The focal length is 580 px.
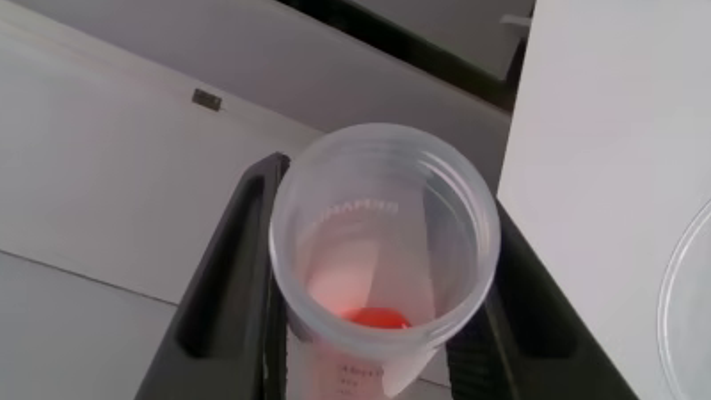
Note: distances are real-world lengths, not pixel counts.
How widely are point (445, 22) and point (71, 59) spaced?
1102mm

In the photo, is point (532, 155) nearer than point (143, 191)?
Yes

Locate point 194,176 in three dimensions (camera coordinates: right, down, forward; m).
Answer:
(-0.263, -0.037, 0.916)

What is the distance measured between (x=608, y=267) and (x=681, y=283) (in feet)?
0.13

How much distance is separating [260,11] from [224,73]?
5.20 inches

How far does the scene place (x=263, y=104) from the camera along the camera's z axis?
110.3 cm

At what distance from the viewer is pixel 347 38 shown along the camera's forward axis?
1114 millimetres

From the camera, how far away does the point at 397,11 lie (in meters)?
1.58

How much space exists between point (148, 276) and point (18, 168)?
0.29 m

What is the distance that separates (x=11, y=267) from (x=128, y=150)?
1.100ft

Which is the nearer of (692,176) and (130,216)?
(692,176)

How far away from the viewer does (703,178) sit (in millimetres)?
280

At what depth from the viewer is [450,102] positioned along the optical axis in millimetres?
1207

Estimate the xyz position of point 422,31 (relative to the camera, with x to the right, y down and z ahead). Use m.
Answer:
(0.180, -0.466, 1.610)

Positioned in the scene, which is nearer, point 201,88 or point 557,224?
point 557,224

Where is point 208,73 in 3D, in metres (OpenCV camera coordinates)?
(-0.277, -0.237, 1.060)

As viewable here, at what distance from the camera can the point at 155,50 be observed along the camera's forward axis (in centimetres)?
102.6

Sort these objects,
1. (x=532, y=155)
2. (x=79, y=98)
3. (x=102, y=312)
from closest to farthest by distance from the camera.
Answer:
(x=532, y=155) → (x=79, y=98) → (x=102, y=312)

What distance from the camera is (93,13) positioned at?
3.224 feet

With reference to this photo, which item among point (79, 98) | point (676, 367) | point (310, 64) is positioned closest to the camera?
point (676, 367)

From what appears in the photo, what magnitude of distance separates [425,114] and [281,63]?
0.32m

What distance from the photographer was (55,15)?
972 mm

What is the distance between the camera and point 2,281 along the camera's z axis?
95.9cm
